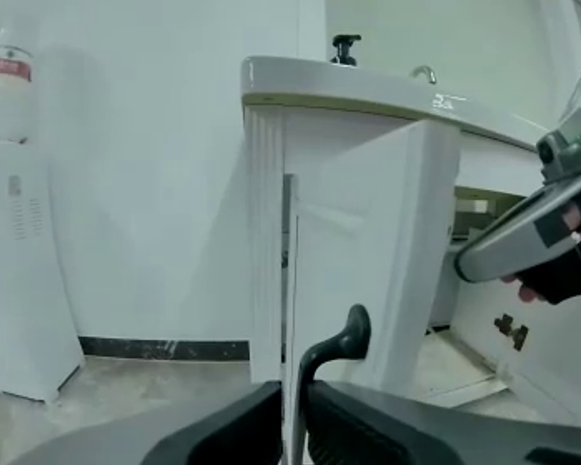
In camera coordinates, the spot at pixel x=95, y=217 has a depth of 76.3 centimetres.
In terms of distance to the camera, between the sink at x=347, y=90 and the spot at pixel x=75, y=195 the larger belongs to the spot at pixel x=75, y=195.
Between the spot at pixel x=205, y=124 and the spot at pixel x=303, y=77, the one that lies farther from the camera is the spot at pixel x=205, y=124.
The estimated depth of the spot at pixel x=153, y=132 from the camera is 75.0 centimetres.
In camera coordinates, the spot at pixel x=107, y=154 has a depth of 74.1 centimetres.
